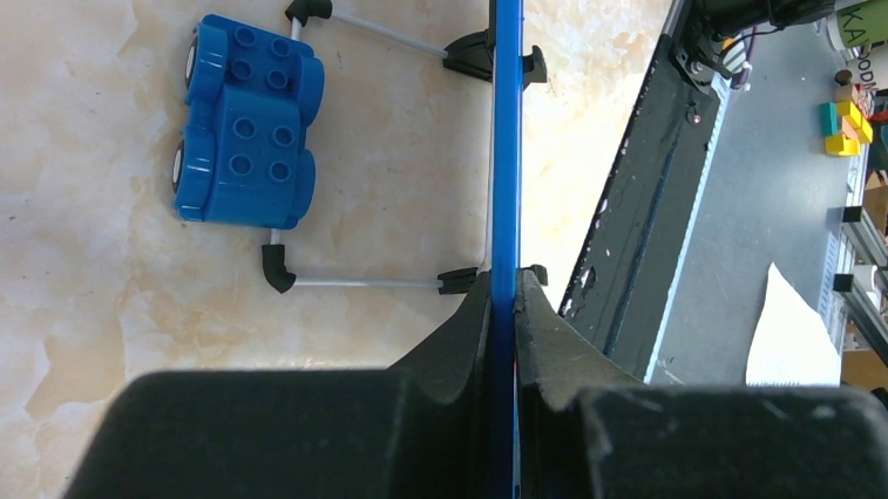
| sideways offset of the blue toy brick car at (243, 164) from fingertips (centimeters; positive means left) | +11.3 |
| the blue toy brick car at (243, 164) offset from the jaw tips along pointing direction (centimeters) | 7.5 |
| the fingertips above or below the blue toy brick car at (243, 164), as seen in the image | below |
